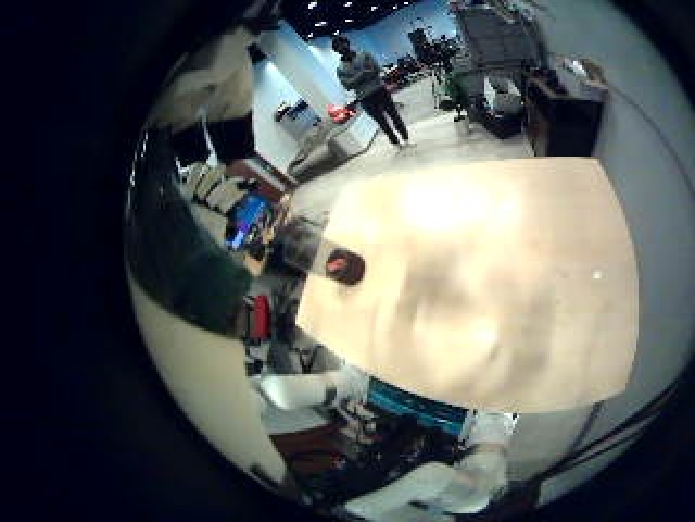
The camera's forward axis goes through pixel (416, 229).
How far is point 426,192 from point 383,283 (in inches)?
14.31

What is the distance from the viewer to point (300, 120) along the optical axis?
3.036 metres

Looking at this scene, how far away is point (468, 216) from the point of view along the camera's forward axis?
492 millimetres

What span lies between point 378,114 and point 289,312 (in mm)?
2792

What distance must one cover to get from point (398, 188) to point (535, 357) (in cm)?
73.3

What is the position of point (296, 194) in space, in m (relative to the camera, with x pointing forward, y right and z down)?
(3.305, -2.893, -0.842)

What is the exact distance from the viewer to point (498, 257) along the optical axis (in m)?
0.399

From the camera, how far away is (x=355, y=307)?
50.4 cm

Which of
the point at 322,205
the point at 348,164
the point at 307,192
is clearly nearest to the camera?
the point at 322,205

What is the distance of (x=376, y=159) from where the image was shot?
2.367 m

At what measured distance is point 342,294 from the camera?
0.552 metres

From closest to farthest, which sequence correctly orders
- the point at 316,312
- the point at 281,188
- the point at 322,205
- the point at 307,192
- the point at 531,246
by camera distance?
the point at 531,246 → the point at 316,312 → the point at 322,205 → the point at 307,192 → the point at 281,188

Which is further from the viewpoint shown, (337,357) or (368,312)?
(337,357)

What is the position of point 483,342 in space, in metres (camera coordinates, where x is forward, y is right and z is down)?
(0.319, 0.156, 0.266)

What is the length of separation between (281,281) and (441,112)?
3.803 meters

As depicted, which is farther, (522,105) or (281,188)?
(281,188)

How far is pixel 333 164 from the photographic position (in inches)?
120.46

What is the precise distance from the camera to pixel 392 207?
0.650 meters

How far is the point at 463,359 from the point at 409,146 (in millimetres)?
2386

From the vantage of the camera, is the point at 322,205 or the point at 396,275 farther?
the point at 322,205

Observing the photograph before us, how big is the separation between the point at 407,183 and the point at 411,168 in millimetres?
1356

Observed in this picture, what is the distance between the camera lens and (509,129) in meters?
1.472

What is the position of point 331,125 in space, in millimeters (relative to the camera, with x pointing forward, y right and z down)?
(2823, -1817, -2216)
